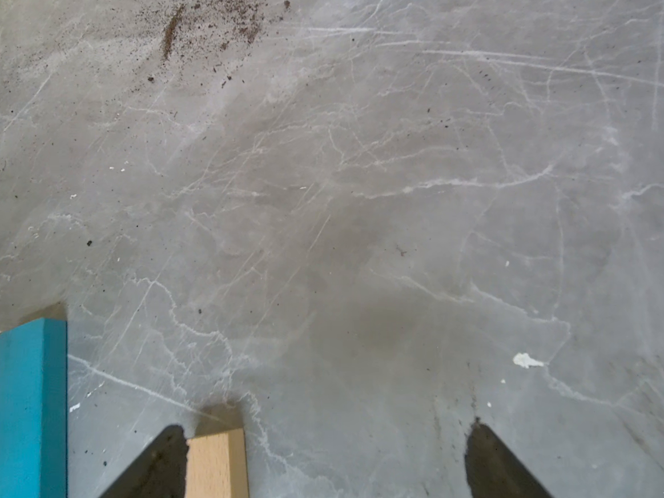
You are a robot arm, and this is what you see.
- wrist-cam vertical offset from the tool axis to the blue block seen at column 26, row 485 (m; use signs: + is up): -0.087
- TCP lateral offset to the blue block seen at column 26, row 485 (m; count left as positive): +0.133
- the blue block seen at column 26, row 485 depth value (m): 0.174
